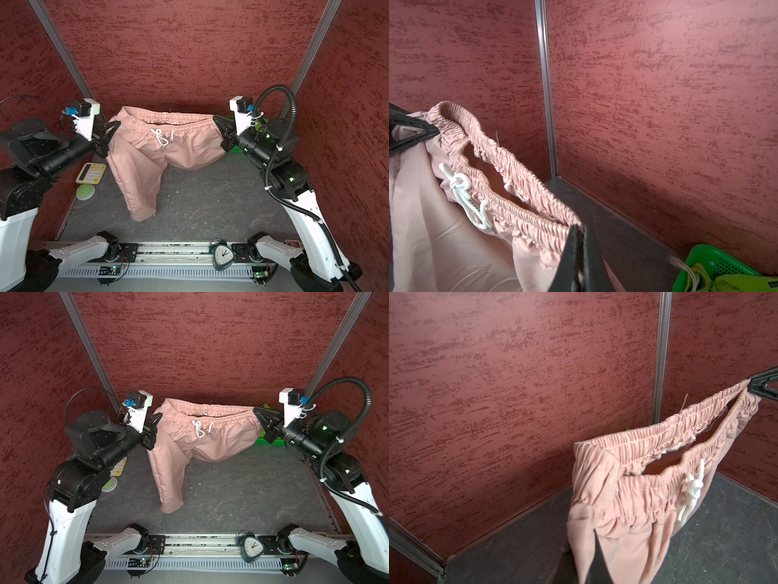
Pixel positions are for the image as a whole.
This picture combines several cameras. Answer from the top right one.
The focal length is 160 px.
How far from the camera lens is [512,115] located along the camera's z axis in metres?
0.79

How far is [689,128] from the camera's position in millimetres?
493

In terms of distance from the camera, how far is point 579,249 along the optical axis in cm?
7.6

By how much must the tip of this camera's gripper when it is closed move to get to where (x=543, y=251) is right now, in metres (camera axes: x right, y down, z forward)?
(-0.025, 0.025, 0.026)

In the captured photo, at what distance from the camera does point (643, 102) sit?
55.8cm

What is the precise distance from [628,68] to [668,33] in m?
0.14

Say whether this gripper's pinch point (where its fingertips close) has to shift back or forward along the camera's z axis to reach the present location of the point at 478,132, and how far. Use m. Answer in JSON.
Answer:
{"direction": "forward", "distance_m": 0.126}

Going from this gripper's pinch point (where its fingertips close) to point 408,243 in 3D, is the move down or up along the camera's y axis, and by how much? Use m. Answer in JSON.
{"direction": "down", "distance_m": 0.079}

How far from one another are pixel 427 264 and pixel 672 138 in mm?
615

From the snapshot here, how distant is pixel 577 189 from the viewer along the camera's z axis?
0.95 m

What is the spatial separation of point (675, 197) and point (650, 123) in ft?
0.85

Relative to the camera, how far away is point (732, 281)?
0.50 metres

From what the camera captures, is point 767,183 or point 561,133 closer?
point 767,183

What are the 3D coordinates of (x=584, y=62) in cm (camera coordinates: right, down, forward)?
(0.1, -32.6, 67.9)

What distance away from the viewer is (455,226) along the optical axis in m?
0.24

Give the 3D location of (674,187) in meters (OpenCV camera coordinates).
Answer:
(0.313, 0.135, 0.581)

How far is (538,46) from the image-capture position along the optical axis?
806mm

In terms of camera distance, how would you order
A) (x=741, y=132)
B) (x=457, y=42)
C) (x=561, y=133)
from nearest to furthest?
(x=741, y=132)
(x=457, y=42)
(x=561, y=133)

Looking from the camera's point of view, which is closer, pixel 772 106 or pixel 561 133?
pixel 772 106

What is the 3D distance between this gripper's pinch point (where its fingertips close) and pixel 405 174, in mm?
291

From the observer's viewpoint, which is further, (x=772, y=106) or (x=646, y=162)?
(x=646, y=162)

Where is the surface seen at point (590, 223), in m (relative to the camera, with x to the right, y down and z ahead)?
(0.028, 0.326, 0.753)

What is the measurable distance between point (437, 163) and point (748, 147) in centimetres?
65.8

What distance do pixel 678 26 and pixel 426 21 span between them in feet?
2.49

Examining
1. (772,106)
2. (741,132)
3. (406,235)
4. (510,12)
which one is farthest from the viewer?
(510,12)

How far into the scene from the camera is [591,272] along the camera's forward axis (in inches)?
2.49

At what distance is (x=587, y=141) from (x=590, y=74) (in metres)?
0.29
